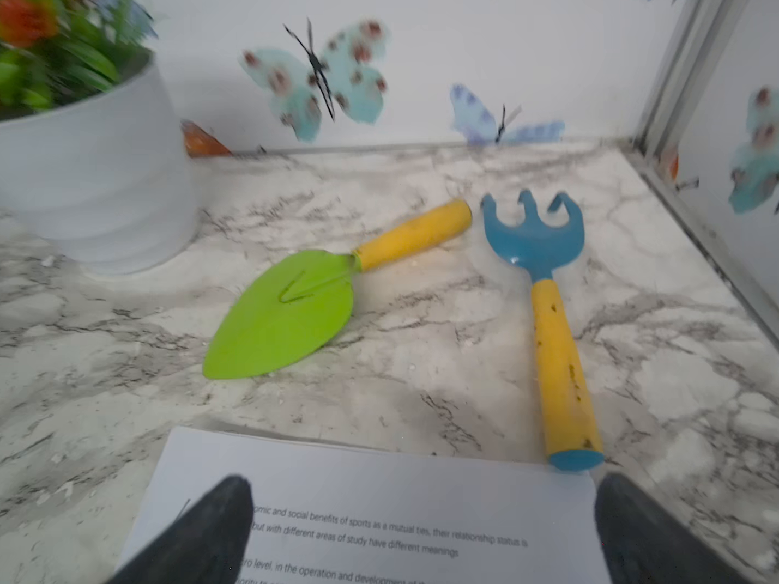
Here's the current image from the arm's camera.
1. If rows were numbered upward starting from the bottom edge, which of the purple-highlighted document seen at (x=369, y=527) or the blue hand rake seen at (x=550, y=312) would be in a higher-numbered row? Return JSON.
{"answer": "the blue hand rake"}
2. To correct an aim that landed on the purple-highlighted document seen at (x=369, y=527) when the blue hand rake seen at (x=550, y=312) was the target, which way in the image should it move, left or right? Return JSON.
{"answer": "right"}
3. If the image were flipped left-to-right, on which side of the blue hand rake seen at (x=550, y=312) would the green trowel seen at (x=284, y=312) be, right or left? Return JSON.
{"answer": "right"}
4. Treated as a south-up map, would the green trowel seen at (x=284, y=312) lie to the north of the purple-highlighted document seen at (x=369, y=527)? Return JSON.
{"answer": "no"}
